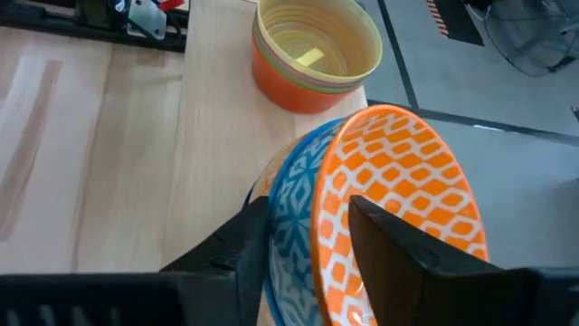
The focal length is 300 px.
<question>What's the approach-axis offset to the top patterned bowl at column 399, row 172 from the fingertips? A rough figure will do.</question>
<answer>5 centimeters</answer>
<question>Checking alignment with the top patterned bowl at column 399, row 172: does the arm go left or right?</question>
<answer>Right</answer>
